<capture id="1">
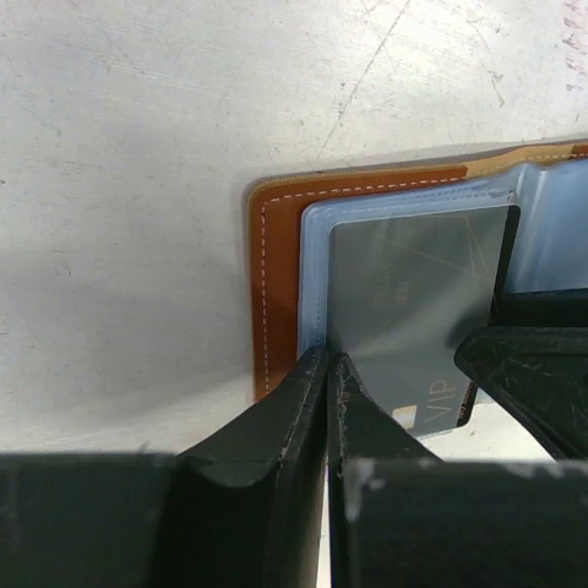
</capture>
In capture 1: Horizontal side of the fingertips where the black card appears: right
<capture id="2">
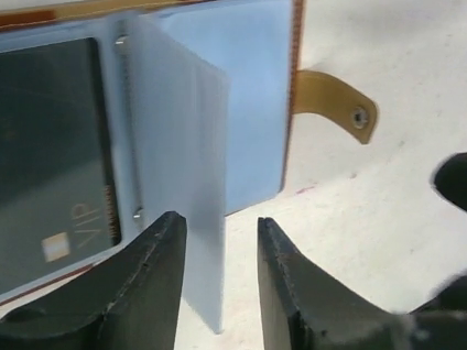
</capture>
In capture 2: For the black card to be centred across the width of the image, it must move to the right.
